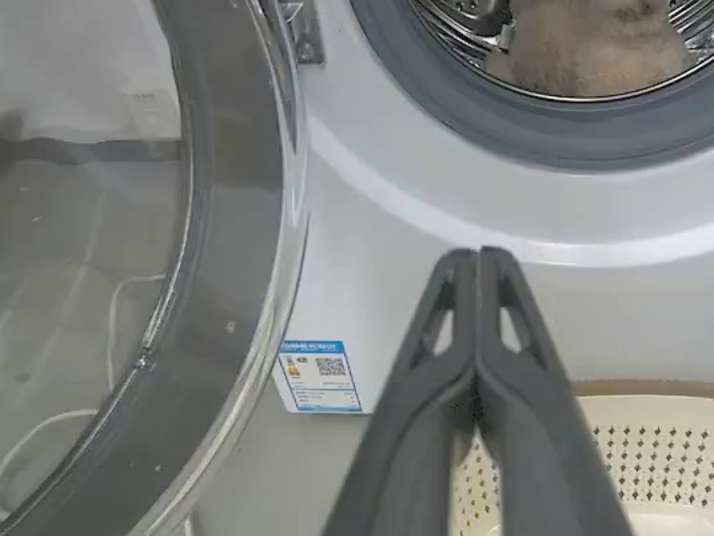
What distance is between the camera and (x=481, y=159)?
19.09 inches

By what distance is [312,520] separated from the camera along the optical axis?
65.9 centimetres

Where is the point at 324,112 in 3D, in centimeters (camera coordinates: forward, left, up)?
(48.5, 2.3, 11.3)

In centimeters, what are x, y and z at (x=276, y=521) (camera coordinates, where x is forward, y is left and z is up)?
(66.7, 7.3, -24.3)

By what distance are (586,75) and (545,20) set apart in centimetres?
9.0

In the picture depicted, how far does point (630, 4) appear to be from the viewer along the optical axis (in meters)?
0.511

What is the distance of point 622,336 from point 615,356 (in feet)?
0.086

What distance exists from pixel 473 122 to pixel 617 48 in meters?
0.192

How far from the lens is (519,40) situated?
672 millimetres

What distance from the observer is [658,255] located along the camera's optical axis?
48.7cm

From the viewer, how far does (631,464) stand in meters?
0.554

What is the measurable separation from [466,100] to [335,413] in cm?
41.3

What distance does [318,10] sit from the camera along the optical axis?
436 millimetres

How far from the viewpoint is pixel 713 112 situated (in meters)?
0.415

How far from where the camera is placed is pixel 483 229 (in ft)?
1.706

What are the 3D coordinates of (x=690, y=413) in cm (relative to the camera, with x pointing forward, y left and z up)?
(50.7, -27.4, -12.3)
